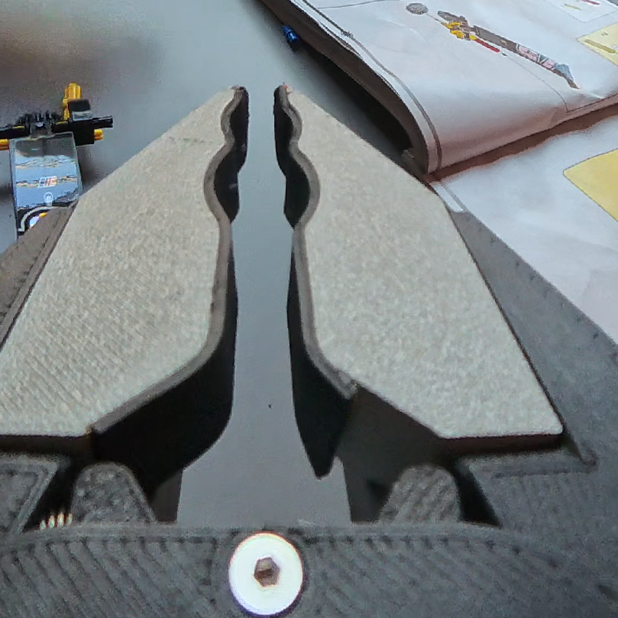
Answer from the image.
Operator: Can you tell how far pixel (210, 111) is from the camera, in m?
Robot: Roughly 0.116 m
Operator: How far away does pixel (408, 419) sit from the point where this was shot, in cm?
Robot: Roughly 7.2 cm
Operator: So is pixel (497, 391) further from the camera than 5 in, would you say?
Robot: No
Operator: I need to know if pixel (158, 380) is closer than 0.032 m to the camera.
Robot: No
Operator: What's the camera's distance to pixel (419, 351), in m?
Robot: Roughly 0.078 m
